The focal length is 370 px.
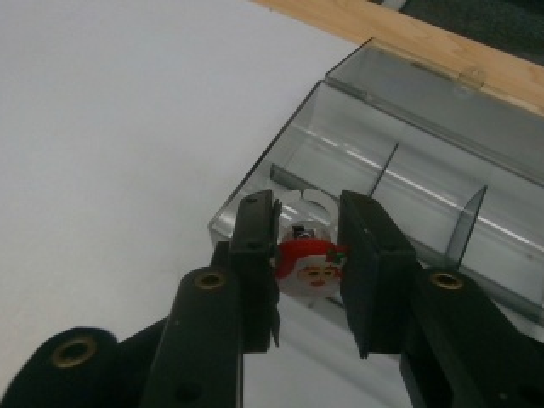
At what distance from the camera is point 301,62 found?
30.4cm

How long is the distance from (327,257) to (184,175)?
0.17 metres

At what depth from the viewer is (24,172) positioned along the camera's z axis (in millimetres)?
237

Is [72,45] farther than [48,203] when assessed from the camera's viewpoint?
Yes

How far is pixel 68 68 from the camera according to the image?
0.28m

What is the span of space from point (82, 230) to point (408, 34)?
341 millimetres

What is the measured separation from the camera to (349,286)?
88mm

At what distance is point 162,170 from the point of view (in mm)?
245

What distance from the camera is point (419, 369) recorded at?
2.72 inches

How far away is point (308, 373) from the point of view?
19.4cm

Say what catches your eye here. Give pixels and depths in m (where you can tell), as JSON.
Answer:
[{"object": "clear grey compartment box", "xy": [429, 182]}, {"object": "small Santa-face trinket", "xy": [310, 264], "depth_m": 0.088}]

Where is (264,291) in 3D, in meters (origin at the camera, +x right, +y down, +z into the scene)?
(-0.002, 0.018, 0.077)

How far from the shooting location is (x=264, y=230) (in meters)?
0.08

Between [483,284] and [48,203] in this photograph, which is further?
[48,203]

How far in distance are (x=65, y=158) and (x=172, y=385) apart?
239 mm

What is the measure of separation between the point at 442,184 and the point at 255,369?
0.537ft

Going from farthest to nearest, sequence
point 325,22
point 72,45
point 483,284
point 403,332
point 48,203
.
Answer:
point 325,22 → point 72,45 → point 48,203 → point 483,284 → point 403,332

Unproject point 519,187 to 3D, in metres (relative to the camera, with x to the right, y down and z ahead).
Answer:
(0.145, -0.009, 0.216)
